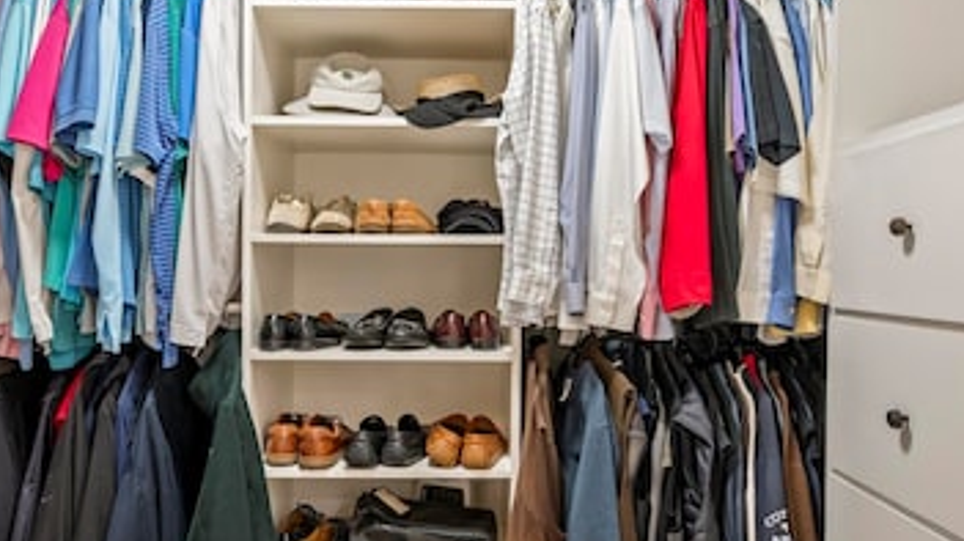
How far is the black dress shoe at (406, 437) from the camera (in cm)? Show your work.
Edges: (404, 413), (403, 467)
Real size across the view ~ 12.8 cm
Size in pixels = sqrt((404 - 403)**2 + (467 - 413)**2) = 54 px
Focal length ~ 750 px
Distance from the camera = focal length * real size / size in pixels = 750 * 12.8 / 54 = 177.8 cm
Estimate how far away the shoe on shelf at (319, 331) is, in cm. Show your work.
Edges: (292, 332), (348, 329)
Real size across the view ~ 13.3 cm
Size in pixels = sqrt((348 - 292)**2 + (332 - 329)**2) = 56 px
Distance from the camera = focal length * real size / size in pixels = 750 * 13.3 / 56 = 178.1 cm
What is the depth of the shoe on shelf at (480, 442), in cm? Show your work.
Edges: (481, 414), (481, 469)
Real size across the view ~ 12.7 cm
Size in pixels = 469 - 414 = 55 px
Distance from the camera = focal length * real size / size in pixels = 750 * 12.7 / 55 = 173.2 cm
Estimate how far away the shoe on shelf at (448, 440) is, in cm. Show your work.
Edges: (451, 414), (451, 468)
Real size across the view ~ 12.6 cm
Size in pixels = 468 - 414 = 54 px
Distance from the camera = focal length * real size / size in pixels = 750 * 12.6 / 54 = 175.0 cm
